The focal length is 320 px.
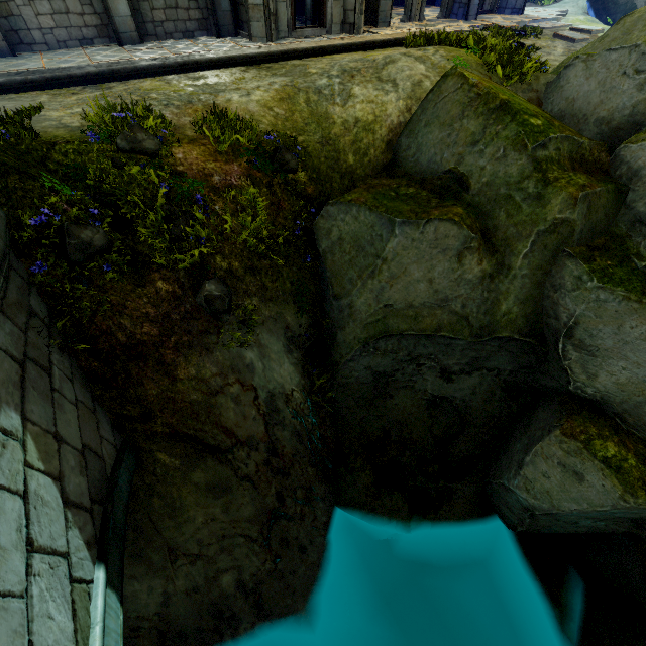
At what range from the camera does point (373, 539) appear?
9812 mm

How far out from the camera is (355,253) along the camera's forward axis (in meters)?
6.79

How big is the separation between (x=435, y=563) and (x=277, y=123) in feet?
42.3

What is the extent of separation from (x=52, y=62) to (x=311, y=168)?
793cm

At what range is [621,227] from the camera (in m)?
5.73

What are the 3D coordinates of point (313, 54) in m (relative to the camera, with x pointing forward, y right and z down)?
(10.06, -0.30, -8.38)

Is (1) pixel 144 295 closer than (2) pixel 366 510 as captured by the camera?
Yes

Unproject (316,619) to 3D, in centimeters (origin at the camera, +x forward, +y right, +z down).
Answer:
(752, -15, 690)

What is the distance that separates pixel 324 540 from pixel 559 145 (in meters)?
10.0

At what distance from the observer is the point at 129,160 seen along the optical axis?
5.59 meters

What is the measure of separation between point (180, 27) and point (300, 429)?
13.8 m

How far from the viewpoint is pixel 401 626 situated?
29.3 feet

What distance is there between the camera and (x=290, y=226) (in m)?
7.03

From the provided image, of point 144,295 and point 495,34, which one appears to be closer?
point 144,295

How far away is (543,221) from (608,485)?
454 cm

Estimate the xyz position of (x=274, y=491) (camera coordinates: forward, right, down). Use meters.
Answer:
(7.04, -1.07, 3.66)

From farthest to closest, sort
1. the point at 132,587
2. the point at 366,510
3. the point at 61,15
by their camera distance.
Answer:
the point at 61,15, the point at 366,510, the point at 132,587

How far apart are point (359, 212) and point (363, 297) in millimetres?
1737

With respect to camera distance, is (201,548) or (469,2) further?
(469,2)

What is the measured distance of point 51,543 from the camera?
2.46 metres

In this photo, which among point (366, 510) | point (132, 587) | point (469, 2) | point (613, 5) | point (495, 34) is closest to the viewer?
point (132, 587)

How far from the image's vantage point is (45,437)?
119 inches

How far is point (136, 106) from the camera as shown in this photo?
6.26m
